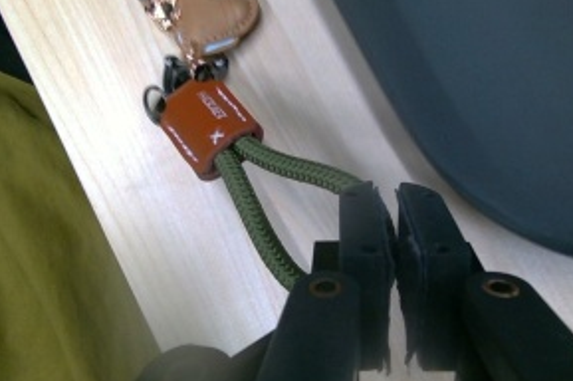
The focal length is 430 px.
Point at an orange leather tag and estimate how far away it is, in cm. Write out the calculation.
Location: (207, 118)
Endpoints: (179, 147), (235, 99)
Size in the image = sqrt((235 - 179)**2 + (147 - 99)**2) = 74 px
Actual size ~ 2.6 cm
Depth = focal length * actual size / size in the image = 430 * 2.6 / 74 = 15.1 cm
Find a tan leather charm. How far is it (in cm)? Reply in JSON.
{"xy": [207, 14], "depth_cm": 16.3}
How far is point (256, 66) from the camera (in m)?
0.164
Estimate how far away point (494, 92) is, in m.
0.147
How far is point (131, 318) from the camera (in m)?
0.238
